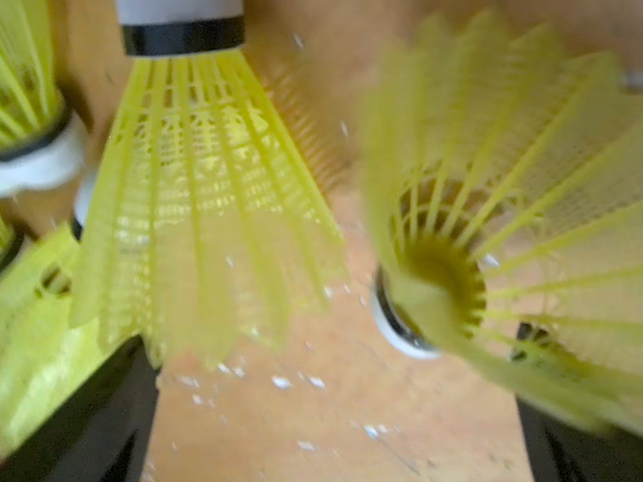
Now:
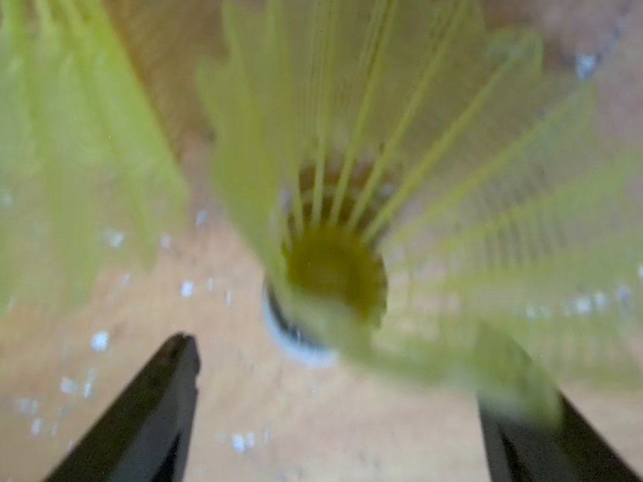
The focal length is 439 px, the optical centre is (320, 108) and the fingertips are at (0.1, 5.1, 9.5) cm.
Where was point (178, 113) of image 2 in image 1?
[318, 145]
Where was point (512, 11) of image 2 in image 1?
out of view
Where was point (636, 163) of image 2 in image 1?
out of view
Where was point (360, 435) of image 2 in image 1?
[489, 434]
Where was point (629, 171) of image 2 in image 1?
out of view
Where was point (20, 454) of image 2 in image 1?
[184, 422]
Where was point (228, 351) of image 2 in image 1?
[362, 348]
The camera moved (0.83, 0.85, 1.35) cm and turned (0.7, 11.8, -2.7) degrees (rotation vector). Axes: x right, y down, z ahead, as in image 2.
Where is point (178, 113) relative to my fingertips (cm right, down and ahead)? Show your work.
In image 1: (318, 145)
Lens distortion: small
Without the rotation = (318, 145) rotated by (-0.7, -11.8, 2.7) degrees = (224, 149)
Shift in x = 224 - 178 = 46 px
Pixels from centre = 224 - 320 = -96 px
Depth = (focal length * move right - pixels from centre * move ahead) / shift = (439 * 0.83 - (-96) * 1.35) / 46 = (364.37 - (-129.6)) / 46 = 493.97 / 46 = 10.7 cm
Right of the camera = (x - centre x) * depth / focal length = (178 - 320) * 10.7 / 439 = -3.5 cm
Down from the camera = (y - centre y) * depth / focal length = (113 - 108) * 10.7 / 439 = 0.1 cm
Offset = (right, down, depth) - fingertips = (-3.5, 0.1, 10.7) - (0.1, 5.1, 9.5) = (-3.6, -5.0, 1.2) cm
Would the fingertips close on that exact spot? no
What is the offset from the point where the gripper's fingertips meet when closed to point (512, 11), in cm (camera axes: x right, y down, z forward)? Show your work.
In image 1: out of view, so can't triangulate
Depth by eye ~ 7.9 cm
Right of the camera ~ 3.4 cm
Down from the camera ~ -1.6 cm
Offset = (right, down, depth) - fingertips = (3.4, -1.6, 7.9) - (0.1, 5.1, 9.5) = (3.3, -6.7, -1.6) cm
Would the fingertips close on that exact spot? no
